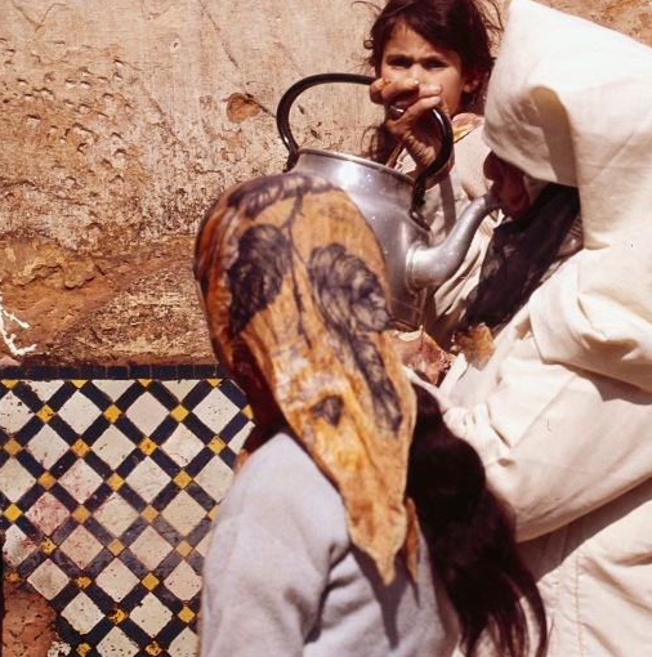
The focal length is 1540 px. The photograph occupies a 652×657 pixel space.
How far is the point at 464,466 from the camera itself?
6.88 ft

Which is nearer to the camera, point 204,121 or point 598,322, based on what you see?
point 598,322

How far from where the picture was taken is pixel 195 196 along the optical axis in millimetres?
3991

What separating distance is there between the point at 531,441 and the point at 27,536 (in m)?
2.02

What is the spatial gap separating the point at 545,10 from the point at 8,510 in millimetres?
2078

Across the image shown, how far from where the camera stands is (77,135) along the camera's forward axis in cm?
401

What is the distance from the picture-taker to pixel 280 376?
1.86m

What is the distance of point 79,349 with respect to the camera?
4005 mm

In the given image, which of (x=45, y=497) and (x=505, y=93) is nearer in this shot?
(x=505, y=93)

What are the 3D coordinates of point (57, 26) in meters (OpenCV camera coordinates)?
(-0.70, -0.78, 3.98)

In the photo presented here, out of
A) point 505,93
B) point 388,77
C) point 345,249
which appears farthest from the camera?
point 388,77

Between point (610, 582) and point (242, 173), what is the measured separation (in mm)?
1889

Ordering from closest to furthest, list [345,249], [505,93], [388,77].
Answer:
[345,249]
[505,93]
[388,77]

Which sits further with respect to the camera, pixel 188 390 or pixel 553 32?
pixel 188 390

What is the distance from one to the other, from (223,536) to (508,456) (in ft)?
1.82

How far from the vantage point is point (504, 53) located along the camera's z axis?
2.50m

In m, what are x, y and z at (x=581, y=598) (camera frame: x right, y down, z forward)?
(0.40, 0.42, 2.40)

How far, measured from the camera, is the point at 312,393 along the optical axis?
1.86 metres

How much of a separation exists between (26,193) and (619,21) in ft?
5.25

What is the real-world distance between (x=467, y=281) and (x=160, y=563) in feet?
4.78

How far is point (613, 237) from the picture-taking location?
229 centimetres

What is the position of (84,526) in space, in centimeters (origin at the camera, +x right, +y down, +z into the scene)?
(-61, 50, 393)

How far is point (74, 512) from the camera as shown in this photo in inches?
155
